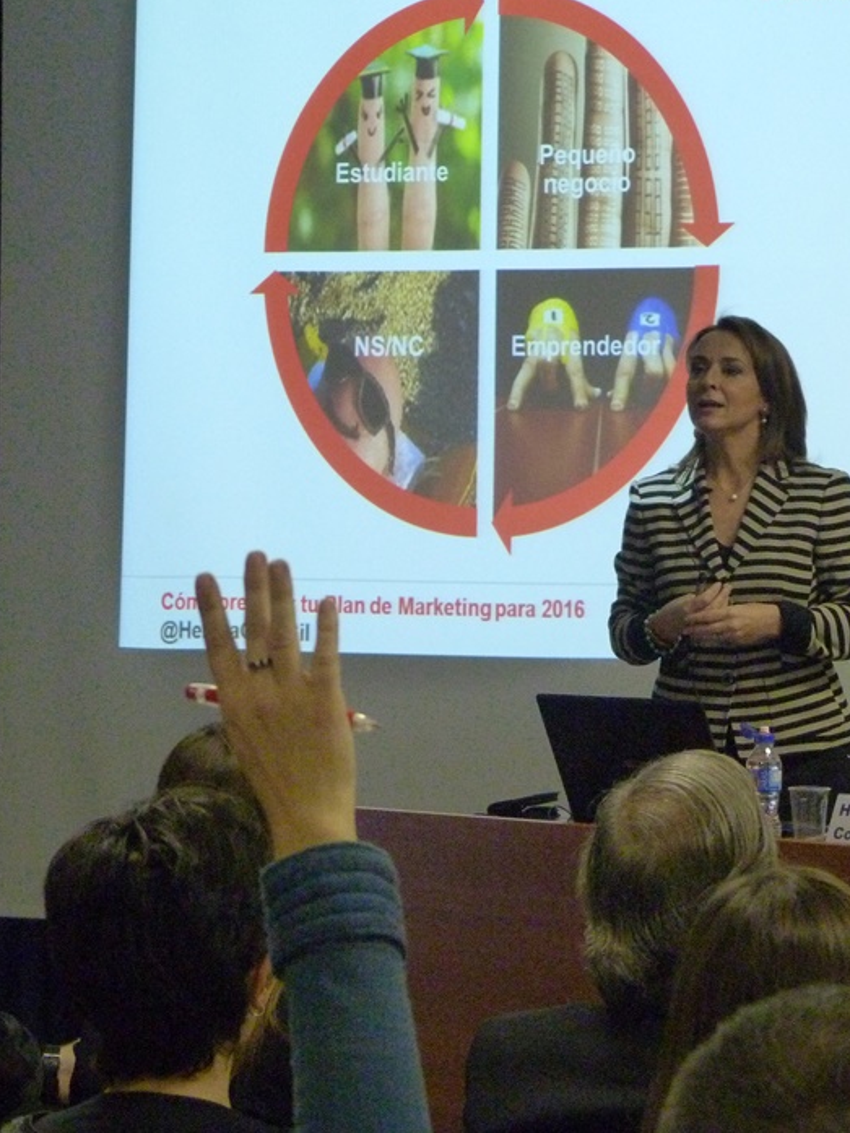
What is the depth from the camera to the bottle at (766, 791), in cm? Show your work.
Edges: (752, 732), (780, 836)
Actual size across the line of sight ≈ 17.9 cm
Size in the image = √((780 − 752)² + (836 − 732)²) = 108 px
Focal length ≈ 4380 px
Distance = focal length × actual size ÷ size in the image = 4380 × 17.9 ÷ 108 = 725.9 cm
